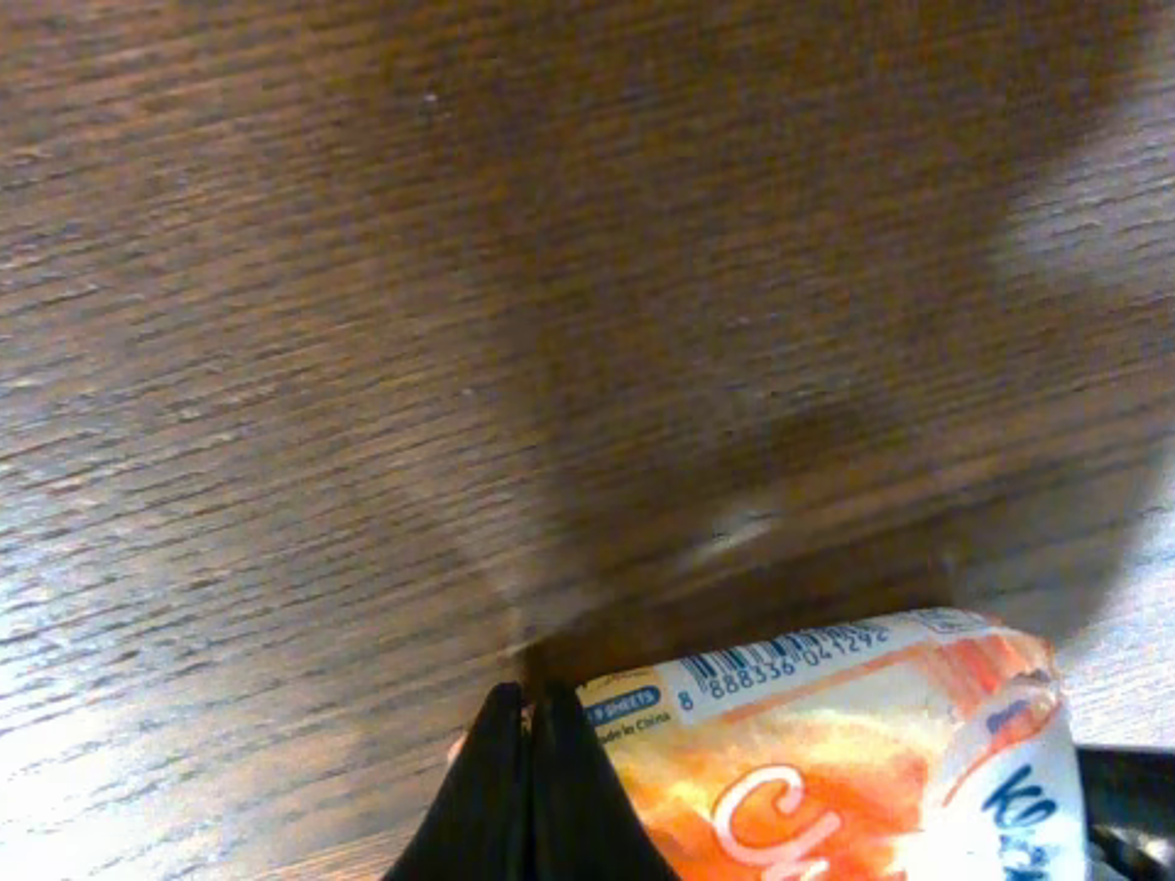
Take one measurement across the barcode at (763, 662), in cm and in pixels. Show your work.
Real span ≈ 2.6 cm
Endpoints: (695, 678), (888, 634)
Span in the image = √((888 − 695)² + (678 − 634)²) = 198 px
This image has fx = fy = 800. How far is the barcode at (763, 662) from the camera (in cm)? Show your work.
Depth = focal length × real span ÷ span in the image = 800 × 2.6 ÷ 198 = 10.5 cm
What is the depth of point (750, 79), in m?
0.074
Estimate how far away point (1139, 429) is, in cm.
10.7
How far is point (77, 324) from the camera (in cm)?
7.1
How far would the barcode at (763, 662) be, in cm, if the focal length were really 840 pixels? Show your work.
Depth = focal length × real span ÷ span in the image = 840 × 2.6 ÷ 198 = 11.0 cm
